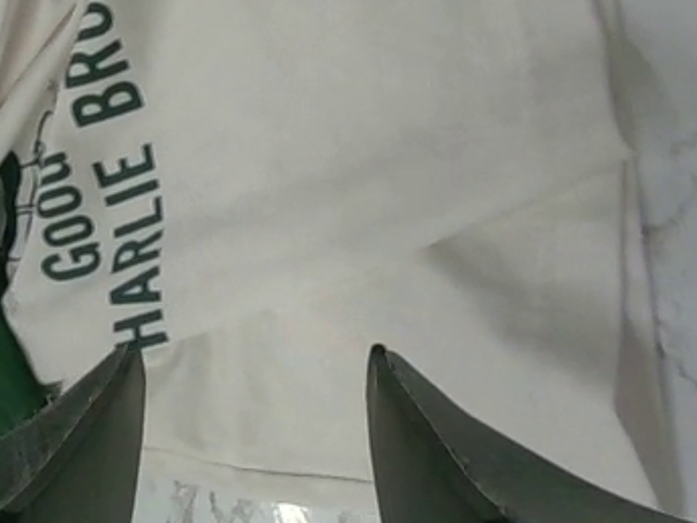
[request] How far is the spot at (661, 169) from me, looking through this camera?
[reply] 0.231 metres
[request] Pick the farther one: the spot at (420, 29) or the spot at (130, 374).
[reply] the spot at (420, 29)
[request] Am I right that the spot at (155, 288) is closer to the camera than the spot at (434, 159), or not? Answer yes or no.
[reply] no
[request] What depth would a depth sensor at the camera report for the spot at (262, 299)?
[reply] 0.302 metres
